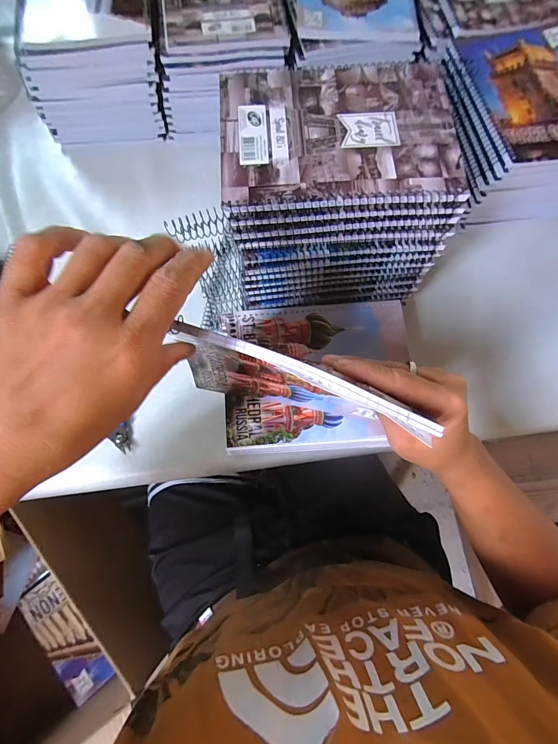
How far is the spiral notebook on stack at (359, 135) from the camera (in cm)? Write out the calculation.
Opposite edges: (220, 138), (455, 127)
Physical size ≈ 19.9 cm
Size in the image = √((455 − 220)² + (138 − 127)²) = 235 px
Focal length ≈ 340 px
Depth = focal length × physical size / size in the image = 340 × 19.9 / 235 = 28.8 cm
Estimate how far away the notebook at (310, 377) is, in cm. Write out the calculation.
Opposite edges: (176, 322), (441, 434)
Physical size ≈ 22.8 cm
Size in the image = √((441 − 176)² + (434 − 322)²) = 288 px
Depth = focal length × physical size / size in the image = 340 × 22.8 / 288 = 26.9 cm
